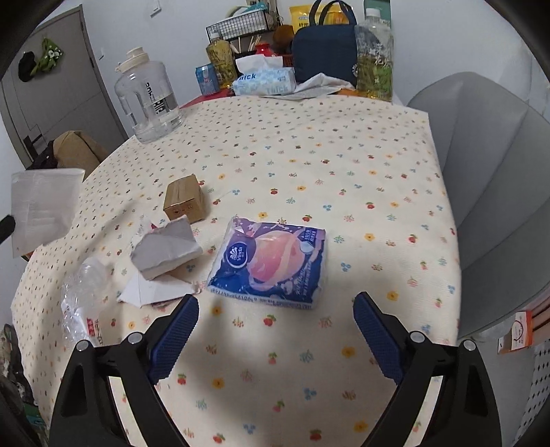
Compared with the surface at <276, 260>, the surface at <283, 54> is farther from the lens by 17 inches.
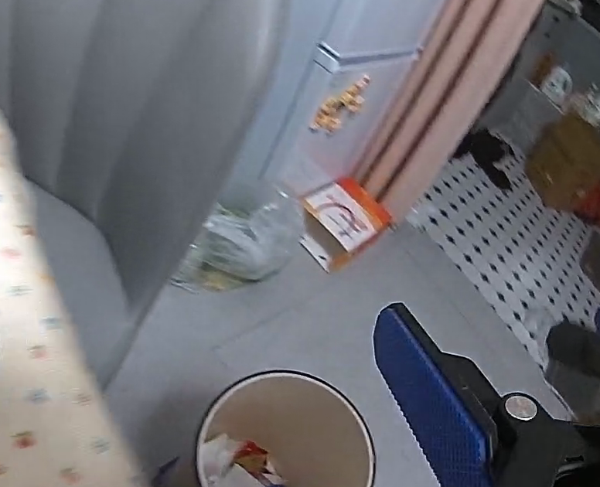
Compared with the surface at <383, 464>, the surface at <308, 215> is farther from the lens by 11 inches.
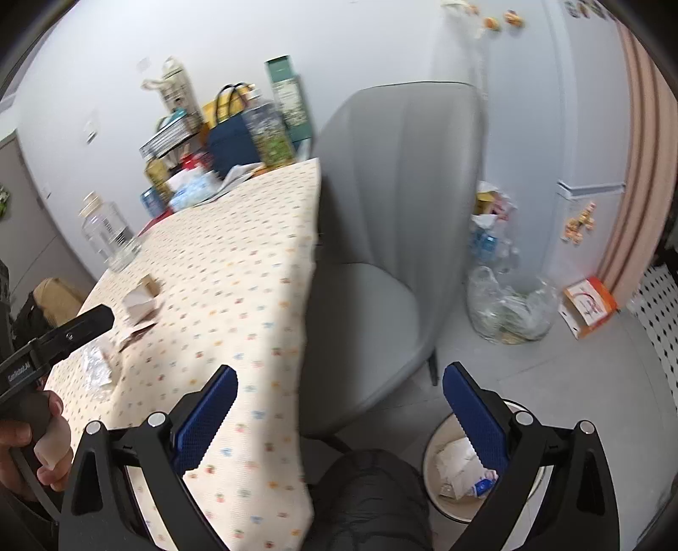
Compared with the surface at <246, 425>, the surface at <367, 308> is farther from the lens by 17 inches.
